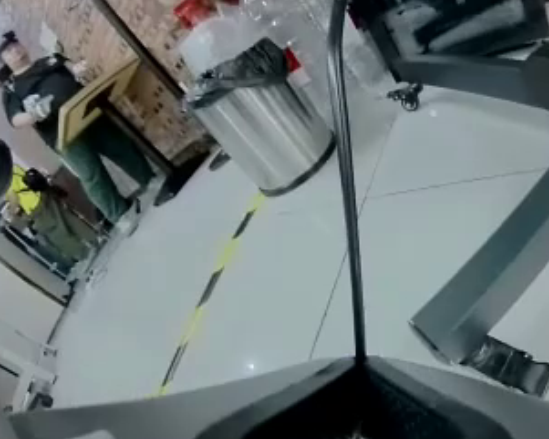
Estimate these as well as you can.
- So how far away from us is the spot at (247, 348) in this picture? No need to be exact. Reply in plain English.
- Measured from the camera, the spot at (247, 348) is 40 cm away.
- So how far away from us is the spot at (422, 245) in this picture? No need to be exact. Reply in plain English.
- Measured from the camera, the spot at (422, 245) is 29 cm away.
- So how far away from us is the spot at (403, 159) in this picture? No need to be exact. Reply in plain English.
- Measured from the camera, the spot at (403, 159) is 41 cm away.
- So how far away from us is the spot at (234, 215) in this picture? No need to be exact. Reply in plain English.
- Measured from the camera, the spot at (234, 215) is 75 cm away.
- So how far away from us is the spot at (223, 183) in this picture? No need to be exact. Reply in plain English.
- Measured from the camera, the spot at (223, 183) is 104 cm away.
- So how far away from us is the spot at (132, 299) in this picture? No need to be exact. Reply in plain English.
- Measured from the camera, the spot at (132, 299) is 96 cm away.
- Estimate how far the spot at (247, 348) lies from the spot at (132, 299) in the physical scene. No need to be exact. Reply in plain English.
- A straight line from the spot at (132, 299) to the spot at (247, 348) would be 74 cm long.
- What depth does the camera see the spot at (192, 310) at? No need to be exact. Reply in plain English.
- In this image, the depth of the spot at (192, 310) is roughly 59 cm.
